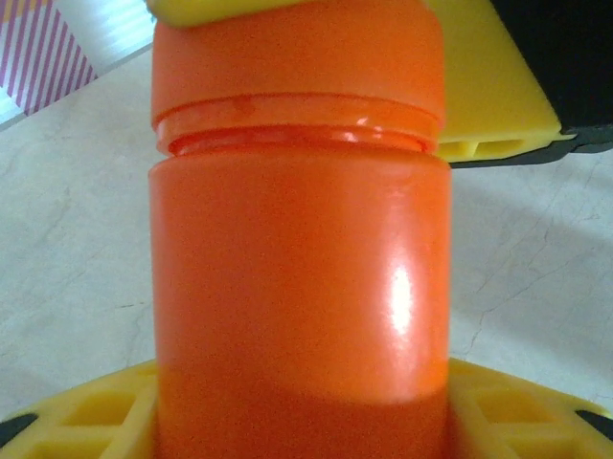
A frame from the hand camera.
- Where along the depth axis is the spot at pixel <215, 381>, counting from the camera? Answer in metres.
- Estimated at 0.06 m.
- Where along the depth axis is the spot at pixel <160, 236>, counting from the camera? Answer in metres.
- Estimated at 0.07 m.
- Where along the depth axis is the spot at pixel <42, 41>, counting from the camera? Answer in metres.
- Estimated at 0.38 m.
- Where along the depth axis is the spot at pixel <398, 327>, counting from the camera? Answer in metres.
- Estimated at 0.06 m.
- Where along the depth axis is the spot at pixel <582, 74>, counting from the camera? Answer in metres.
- Estimated at 0.08 m.
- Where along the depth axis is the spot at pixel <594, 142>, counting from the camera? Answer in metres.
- Estimated at 0.09 m.
